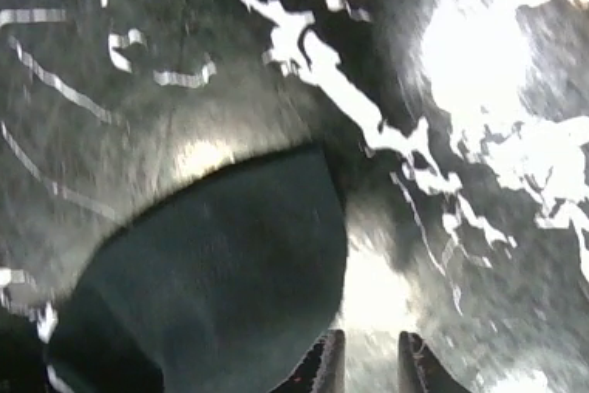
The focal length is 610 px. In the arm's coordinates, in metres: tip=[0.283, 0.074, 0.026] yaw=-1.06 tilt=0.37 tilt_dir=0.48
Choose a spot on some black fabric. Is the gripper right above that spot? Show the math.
Black fabric: at (201, 305)
Going straight down, the gripper lands at: (369, 303)
Gap right in the picture ~ -0.045 m
Gap up in the picture ~ 0.003 m
Picture right, in the arm's axes = (cos(yaw), sin(yaw)) = (cos(-1.06), sin(-1.06)) = (0.489, -0.872)
Picture up, in the arm's axes = (-sin(yaw), cos(yaw)) = (0.872, 0.489)
Move = gap right * picture right + gap up * picture up = -0.045 * (0.489, -0.872) + 0.003 * (0.872, 0.489) = (-0.019, 0.041) m
Target = tip + move = (0.283, 0.074) + (-0.019, 0.041) = (0.264, 0.115) m
Length of the move = sqrt((-0.019)**2 + 0.041**2) = 0.045 m
Lined up (within 0.02 m)? 0.045 >= 0.02, so no
